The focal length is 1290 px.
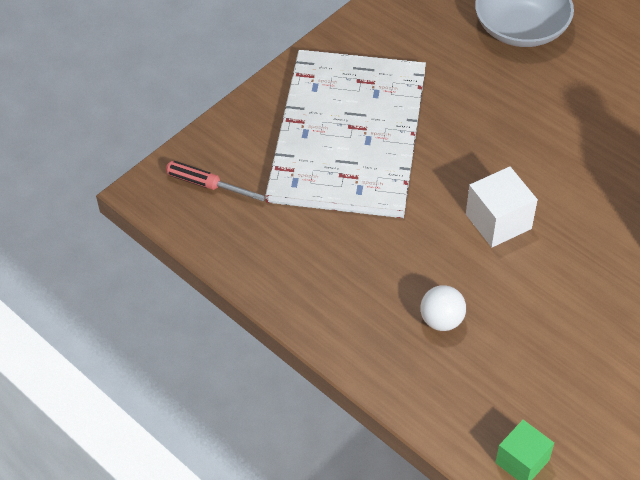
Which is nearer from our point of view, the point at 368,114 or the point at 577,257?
the point at 577,257

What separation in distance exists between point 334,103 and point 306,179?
0.101m

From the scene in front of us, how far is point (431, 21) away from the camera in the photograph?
1364 mm

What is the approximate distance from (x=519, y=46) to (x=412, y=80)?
4.73 inches

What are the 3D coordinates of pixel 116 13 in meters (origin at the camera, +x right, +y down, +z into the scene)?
(-0.404, -0.450, 2.557)

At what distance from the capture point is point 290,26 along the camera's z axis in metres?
2.529

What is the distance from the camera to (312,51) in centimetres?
132.4

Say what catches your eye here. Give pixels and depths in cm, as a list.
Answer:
- book (348, 134): 125.6 cm
- cube (501, 206): 116.0 cm

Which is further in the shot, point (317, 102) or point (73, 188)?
point (73, 188)

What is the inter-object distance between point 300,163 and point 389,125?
9.9 cm

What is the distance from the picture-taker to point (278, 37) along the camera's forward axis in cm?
251.2

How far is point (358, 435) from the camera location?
1998 mm

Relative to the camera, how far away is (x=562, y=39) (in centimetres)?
134.6

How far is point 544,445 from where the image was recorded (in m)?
1.033

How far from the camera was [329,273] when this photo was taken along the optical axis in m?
1.174

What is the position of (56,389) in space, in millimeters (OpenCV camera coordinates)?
(-97, 55, 473)

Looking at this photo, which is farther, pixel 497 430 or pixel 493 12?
pixel 493 12

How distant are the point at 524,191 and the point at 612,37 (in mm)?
271
